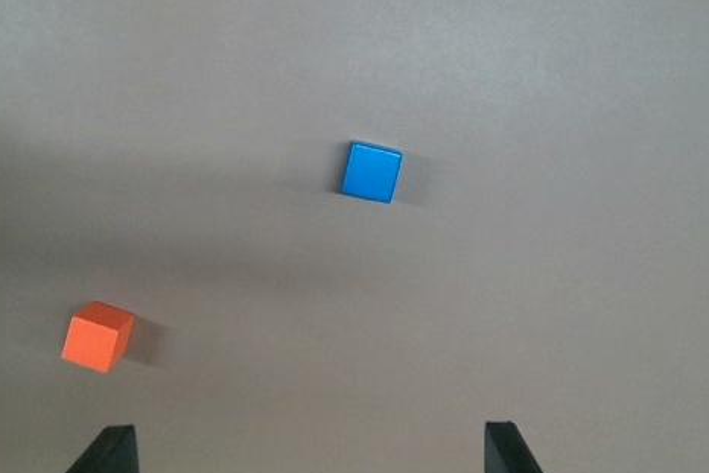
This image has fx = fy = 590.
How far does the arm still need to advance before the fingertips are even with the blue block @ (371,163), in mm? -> ~412 mm.
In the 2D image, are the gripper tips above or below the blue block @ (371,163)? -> Below.
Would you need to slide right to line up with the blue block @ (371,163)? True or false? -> True.
